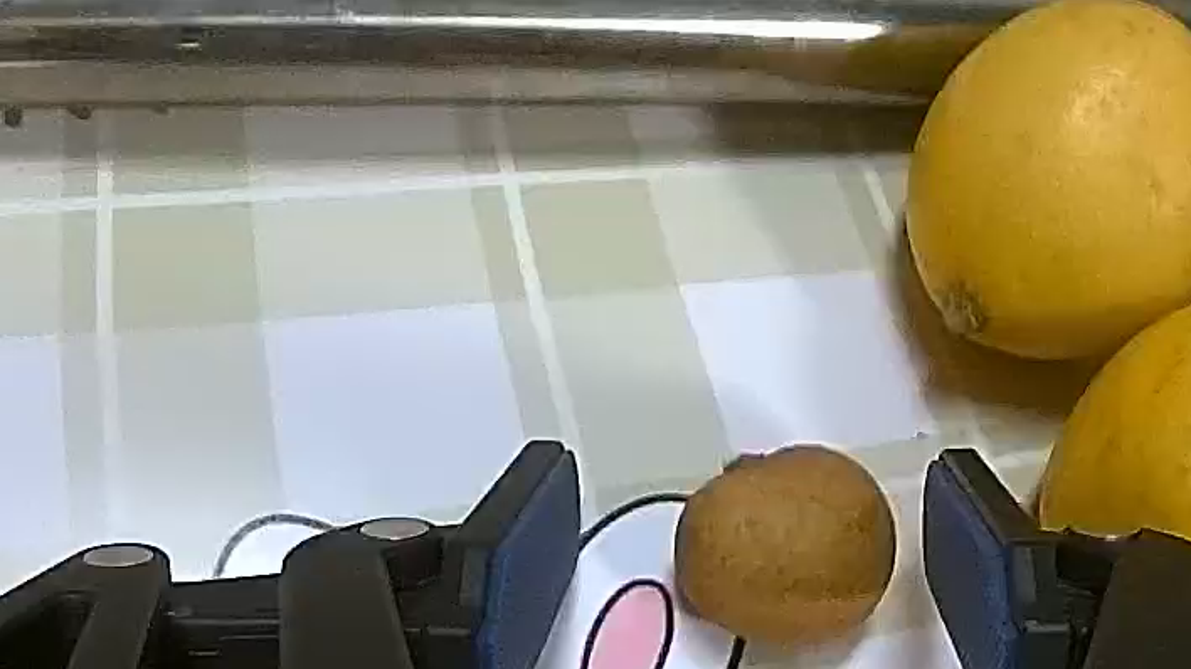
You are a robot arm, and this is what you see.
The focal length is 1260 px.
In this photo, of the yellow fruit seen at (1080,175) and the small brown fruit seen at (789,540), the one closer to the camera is the small brown fruit.
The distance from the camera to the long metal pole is 164mm.
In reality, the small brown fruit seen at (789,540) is 27mm wide.
